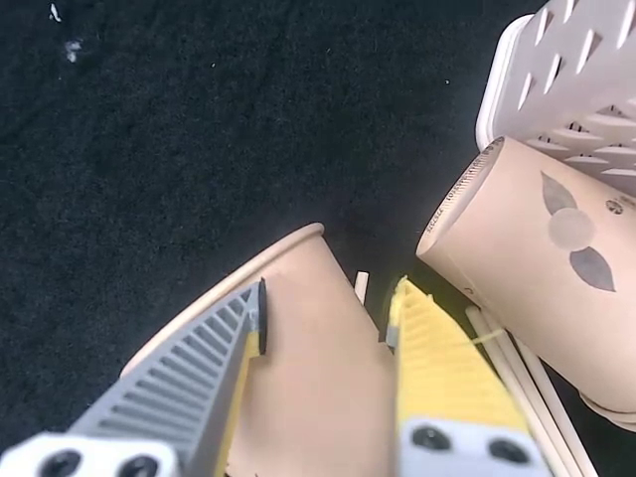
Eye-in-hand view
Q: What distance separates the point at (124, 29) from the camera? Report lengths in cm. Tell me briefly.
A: Approximately 18.3 centimetres.
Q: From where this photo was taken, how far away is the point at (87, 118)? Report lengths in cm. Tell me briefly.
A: Around 18.1 centimetres.
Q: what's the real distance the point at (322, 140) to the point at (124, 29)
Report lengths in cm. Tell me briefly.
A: Approximately 9.1 centimetres.
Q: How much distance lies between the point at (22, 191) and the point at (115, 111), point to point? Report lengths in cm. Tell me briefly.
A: About 4.8 centimetres, straight-line.
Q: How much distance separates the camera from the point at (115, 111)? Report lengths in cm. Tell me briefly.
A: About 18.2 centimetres.
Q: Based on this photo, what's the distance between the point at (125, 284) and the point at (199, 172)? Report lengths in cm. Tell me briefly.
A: Best guess: 5.4 centimetres.
